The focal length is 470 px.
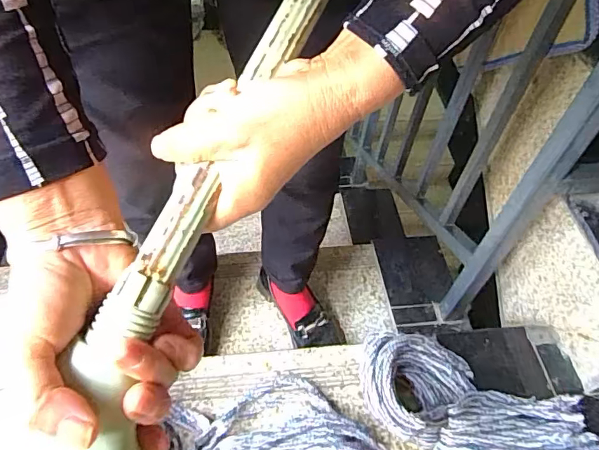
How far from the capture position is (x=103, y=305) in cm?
25.3

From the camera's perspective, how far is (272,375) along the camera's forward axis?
69.7 centimetres

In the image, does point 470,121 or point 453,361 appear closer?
point 453,361

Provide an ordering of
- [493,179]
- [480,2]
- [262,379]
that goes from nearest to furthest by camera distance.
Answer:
[480,2]
[262,379]
[493,179]

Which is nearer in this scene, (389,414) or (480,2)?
(480,2)

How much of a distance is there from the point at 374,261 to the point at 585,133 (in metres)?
0.53

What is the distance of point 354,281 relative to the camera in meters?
0.97

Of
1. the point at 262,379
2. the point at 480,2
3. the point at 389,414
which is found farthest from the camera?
the point at 262,379

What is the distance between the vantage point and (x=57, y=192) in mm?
253

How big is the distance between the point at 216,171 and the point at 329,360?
0.52 metres

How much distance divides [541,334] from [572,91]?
36.7cm

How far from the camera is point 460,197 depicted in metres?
0.84

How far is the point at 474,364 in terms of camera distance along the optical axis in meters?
0.72

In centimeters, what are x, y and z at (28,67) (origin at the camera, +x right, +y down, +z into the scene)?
(-14.5, -8.5, 24.0)

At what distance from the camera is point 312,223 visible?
745mm

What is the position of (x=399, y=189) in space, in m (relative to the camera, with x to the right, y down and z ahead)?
(0.236, -0.088, 1.123)

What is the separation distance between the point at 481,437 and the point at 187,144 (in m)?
0.57

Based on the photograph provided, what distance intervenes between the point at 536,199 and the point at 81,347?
23.94 inches

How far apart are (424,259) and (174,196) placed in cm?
87.3

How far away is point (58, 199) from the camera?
25.3cm

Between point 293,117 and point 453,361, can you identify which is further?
point 453,361

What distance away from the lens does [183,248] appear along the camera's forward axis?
25.9cm

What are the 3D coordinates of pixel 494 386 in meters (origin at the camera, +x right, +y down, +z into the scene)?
(0.273, 0.222, 0.698)
